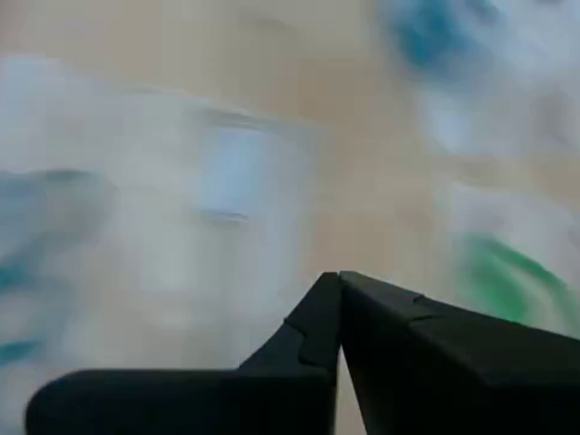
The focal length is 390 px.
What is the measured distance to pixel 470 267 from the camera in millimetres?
186

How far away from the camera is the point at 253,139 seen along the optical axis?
19.3cm

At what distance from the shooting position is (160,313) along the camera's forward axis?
0.521ft

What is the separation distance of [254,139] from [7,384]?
0.140 metres

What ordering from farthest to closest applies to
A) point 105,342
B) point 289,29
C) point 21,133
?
point 289,29 > point 21,133 > point 105,342

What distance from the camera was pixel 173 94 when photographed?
19.5cm

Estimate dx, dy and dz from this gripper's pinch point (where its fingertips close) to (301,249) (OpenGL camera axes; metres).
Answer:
(-0.008, 0.005, -0.068)

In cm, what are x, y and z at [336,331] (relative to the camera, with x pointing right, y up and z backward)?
(0.8, -2.1, -7.0)

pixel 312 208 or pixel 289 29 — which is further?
pixel 289 29

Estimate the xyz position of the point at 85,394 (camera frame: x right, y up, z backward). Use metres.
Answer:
(-0.018, -0.016, -0.035)

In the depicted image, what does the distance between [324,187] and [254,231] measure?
1.60 inches

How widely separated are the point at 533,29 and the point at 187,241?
0.855 ft

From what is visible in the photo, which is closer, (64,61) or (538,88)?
(64,61)

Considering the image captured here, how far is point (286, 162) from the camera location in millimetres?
192

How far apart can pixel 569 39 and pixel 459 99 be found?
0.110 meters

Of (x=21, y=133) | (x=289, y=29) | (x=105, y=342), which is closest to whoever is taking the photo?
(x=105, y=342)

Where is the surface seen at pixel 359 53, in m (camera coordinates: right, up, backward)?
(0.040, 0.094, -0.223)

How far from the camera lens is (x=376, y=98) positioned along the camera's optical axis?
0.701 feet

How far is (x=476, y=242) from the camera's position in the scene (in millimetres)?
191

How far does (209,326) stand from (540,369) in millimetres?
135

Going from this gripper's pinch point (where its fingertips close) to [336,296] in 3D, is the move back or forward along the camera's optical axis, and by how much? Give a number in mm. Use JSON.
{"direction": "back", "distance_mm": 23}

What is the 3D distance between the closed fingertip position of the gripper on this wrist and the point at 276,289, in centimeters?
6.5

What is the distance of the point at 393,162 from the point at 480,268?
2.66 inches

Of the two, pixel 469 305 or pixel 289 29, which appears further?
pixel 289 29

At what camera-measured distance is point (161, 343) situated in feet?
0.508

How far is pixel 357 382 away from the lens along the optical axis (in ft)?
0.287

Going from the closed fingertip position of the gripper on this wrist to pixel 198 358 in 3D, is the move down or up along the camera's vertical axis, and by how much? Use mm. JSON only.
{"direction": "down", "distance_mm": 37}
